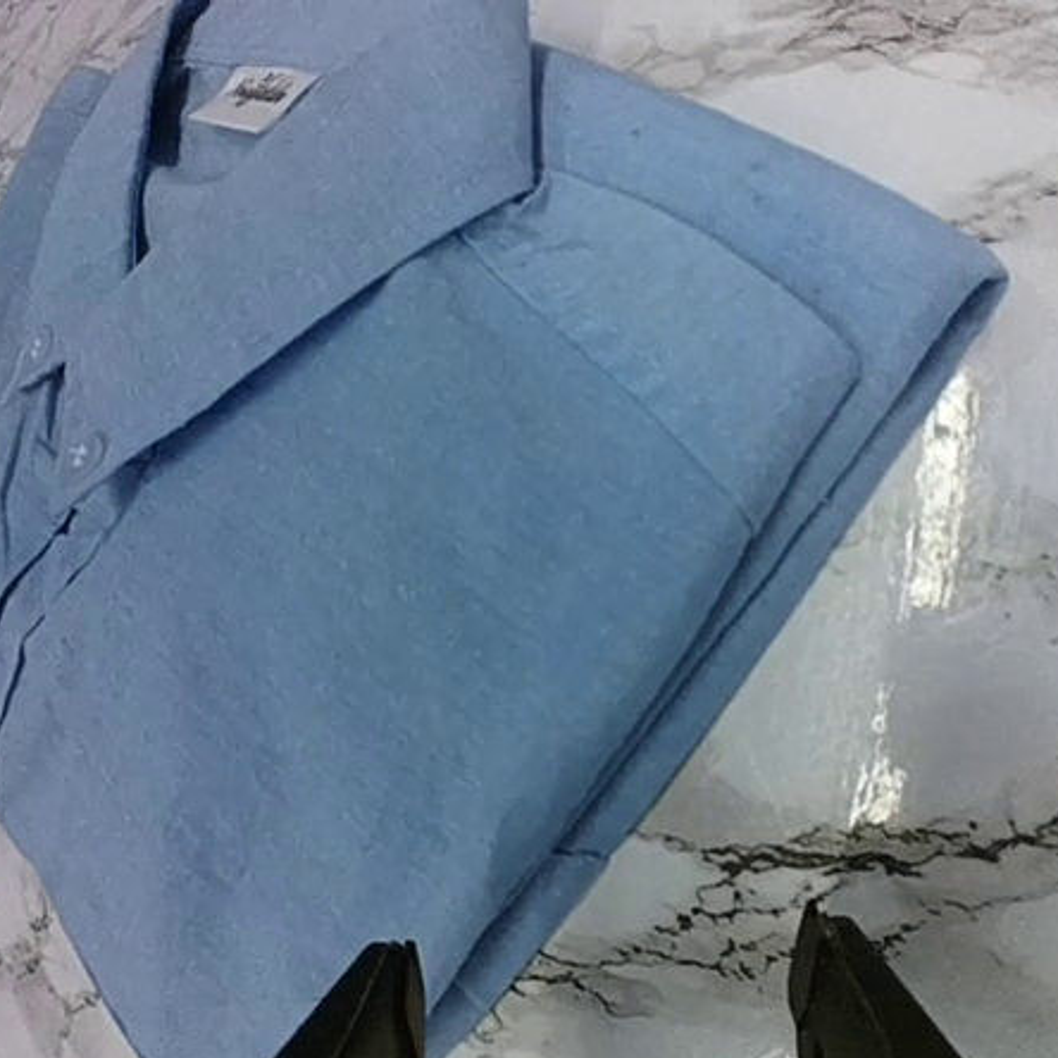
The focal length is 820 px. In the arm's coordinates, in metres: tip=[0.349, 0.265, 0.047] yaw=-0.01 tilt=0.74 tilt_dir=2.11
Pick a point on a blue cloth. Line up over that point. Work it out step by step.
Blue cloth: pixel (399, 446)
Where the gripper would land: (681, 910)
Gap right in the picture ≈ -0.035 m
Gap up in the picture ≈ 0.076 m
Picture right, in the arm's axes = (cos(yaw), sin(yaw)) = (cos(-0.01), sin(-0.01)) = (1.000, -0.010)
Picture up, in the arm's axes = (-sin(yaw), cos(yaw)) = (0.010, 1.000)
Move = gap right × picture right + gap up × picture up = -0.035 × (1.000, -0.010) + 0.076 × (0.010, 1.000) = (-0.034, 0.076) m
Goal = tip + move = (0.349, 0.265) + (-0.034, 0.076) = (0.315, 0.341) m
Distance to move = √((-0.034)² + 0.076²) = 0.083 m
Already lined up (within 0.02 m)? 0.083 ≥ 0.02, so no
